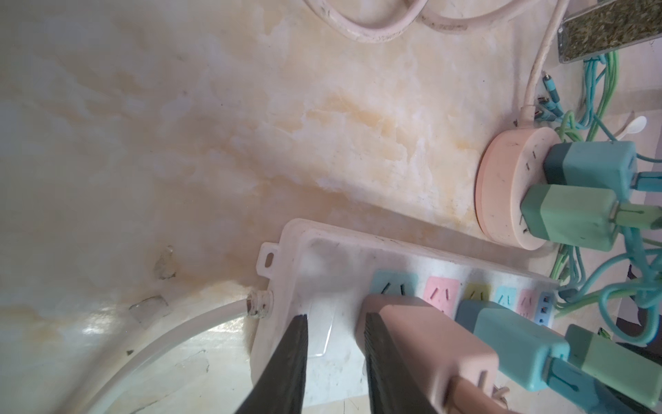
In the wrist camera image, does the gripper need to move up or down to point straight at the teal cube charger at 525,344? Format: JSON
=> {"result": "down"}
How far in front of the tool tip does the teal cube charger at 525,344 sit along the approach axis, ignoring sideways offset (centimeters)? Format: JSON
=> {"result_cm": 1.6}
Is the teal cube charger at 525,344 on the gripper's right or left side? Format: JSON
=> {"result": "right"}
